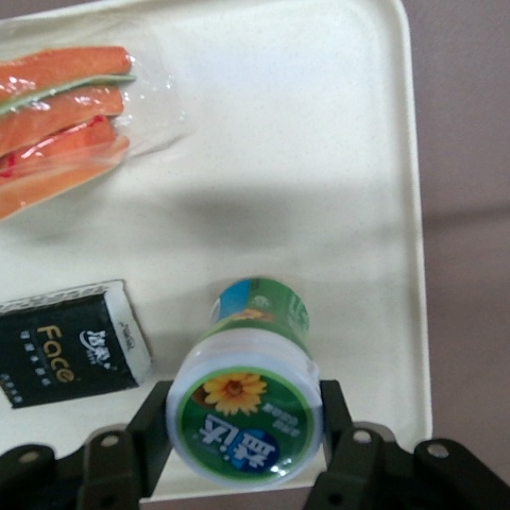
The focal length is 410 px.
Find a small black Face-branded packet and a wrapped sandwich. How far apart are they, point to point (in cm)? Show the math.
Small black Face-branded packet: at (61, 341), depth ≈ 19.8 cm
Wrapped sandwich: at (34, 128), depth ≈ 14.4 cm
Difference in the image plane ≈ 8.9 cm
Depth difference = 19.8 - 14.4 = 5.4 cm
Straight-line distance = sqrt(difference in the image plane^2 + depth difference^2) = sqrt(8.9^2 + 5.4^2) = 10.4 cm
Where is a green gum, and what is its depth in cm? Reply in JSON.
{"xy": [243, 409], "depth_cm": 13.6}
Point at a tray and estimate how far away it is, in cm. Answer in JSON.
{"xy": [336, 213], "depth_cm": 20.3}
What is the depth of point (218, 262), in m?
0.213
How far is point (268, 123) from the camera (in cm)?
19.1
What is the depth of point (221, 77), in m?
0.186
